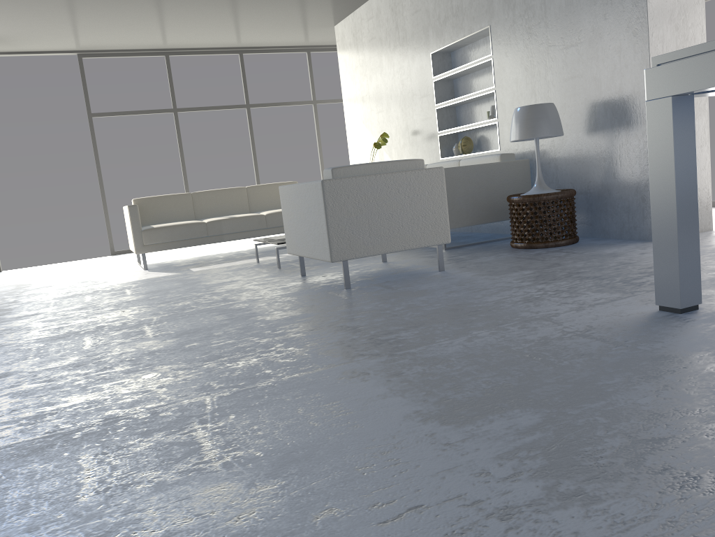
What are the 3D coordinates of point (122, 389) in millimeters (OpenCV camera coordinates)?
(-743, 381, 1958)

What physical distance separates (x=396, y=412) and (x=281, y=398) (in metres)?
0.36

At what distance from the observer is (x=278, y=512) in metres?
1.10

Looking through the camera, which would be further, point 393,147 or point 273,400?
point 393,147

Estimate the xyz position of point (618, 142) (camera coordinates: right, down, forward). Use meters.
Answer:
(1.66, -0.80, 3.95)

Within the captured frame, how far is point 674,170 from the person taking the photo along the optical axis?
201cm

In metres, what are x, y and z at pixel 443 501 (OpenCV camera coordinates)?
(0.15, 0.40, 1.07)

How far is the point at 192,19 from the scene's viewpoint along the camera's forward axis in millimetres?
6696

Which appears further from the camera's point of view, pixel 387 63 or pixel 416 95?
pixel 387 63

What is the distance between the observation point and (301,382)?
5.95 ft

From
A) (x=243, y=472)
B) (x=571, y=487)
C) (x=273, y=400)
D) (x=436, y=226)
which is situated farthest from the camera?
(x=436, y=226)

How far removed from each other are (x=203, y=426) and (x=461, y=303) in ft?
4.57

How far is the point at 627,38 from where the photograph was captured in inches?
148

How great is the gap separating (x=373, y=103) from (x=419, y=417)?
6002mm

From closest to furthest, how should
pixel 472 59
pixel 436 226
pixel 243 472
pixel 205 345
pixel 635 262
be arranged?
pixel 243 472 < pixel 205 345 < pixel 635 262 < pixel 436 226 < pixel 472 59

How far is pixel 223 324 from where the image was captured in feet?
9.11

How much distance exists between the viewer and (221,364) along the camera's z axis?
211 cm

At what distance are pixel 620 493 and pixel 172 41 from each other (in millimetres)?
7690

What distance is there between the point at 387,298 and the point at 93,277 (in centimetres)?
356

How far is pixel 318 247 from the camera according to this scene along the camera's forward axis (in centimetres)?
343

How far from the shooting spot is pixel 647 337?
6.13 ft

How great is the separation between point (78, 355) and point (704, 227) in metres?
3.68

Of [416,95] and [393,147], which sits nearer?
[416,95]
